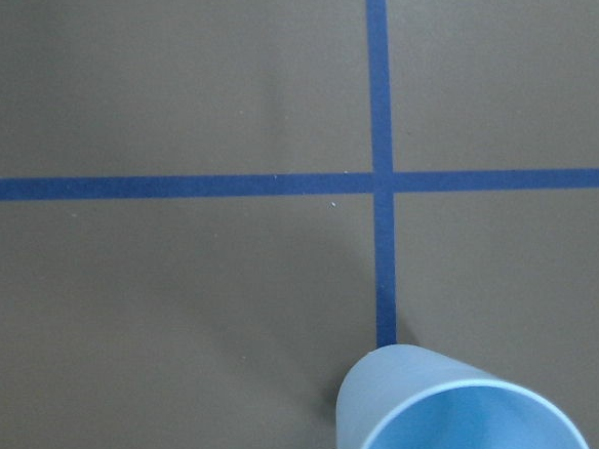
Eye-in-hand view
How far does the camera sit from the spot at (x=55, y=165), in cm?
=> About 21.4 centimetres from the camera.
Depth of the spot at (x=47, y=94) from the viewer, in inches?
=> It's 8.4 inches away.
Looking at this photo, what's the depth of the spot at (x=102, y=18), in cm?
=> Looks like 21.4 centimetres.
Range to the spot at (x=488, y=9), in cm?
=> The spot at (x=488, y=9) sits about 23.2 centimetres away.
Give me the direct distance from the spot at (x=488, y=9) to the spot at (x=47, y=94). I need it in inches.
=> My estimate is 8.3 inches.
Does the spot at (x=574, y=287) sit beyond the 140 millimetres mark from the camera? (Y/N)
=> Y
